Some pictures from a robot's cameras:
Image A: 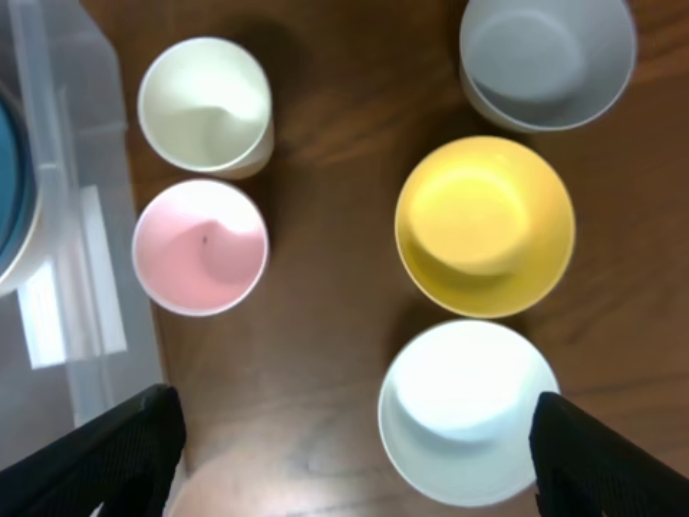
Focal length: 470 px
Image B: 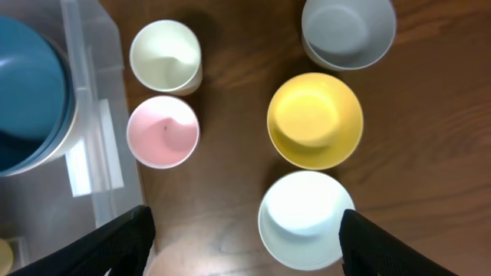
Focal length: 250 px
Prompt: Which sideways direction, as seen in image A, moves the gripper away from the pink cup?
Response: right

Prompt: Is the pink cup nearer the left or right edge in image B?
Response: left

